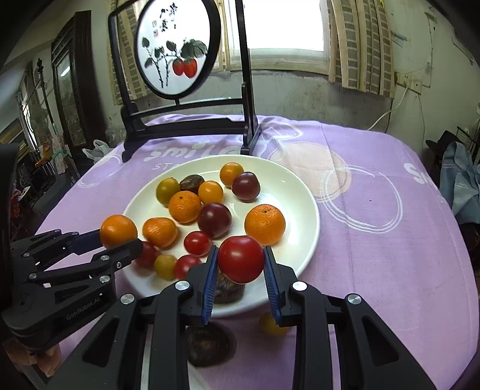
Looking at the picture, what's the actual width of the red tomato at (240, 257)? Measure in mm. Use a full sentence.
Answer:
The red tomato at (240, 257) is approximately 28 millimetres in width.
How much distance separates the camera from the red tomato at (240, 257)? Measure in mm. Use a full sentence.
Answer:
The red tomato at (240, 257) sits 103 millimetres from the camera.
